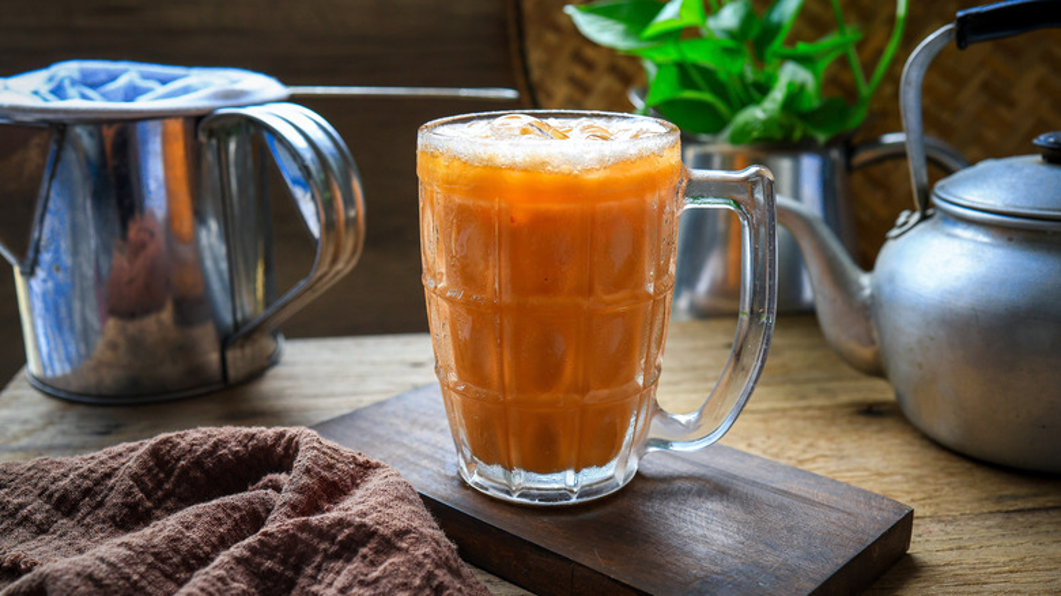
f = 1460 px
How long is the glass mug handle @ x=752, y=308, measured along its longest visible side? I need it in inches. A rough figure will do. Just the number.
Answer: 4
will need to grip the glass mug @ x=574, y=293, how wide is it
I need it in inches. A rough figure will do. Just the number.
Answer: 5
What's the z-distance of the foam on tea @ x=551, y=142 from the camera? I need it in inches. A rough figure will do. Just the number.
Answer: 19
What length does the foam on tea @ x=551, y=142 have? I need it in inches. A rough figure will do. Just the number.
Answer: 3
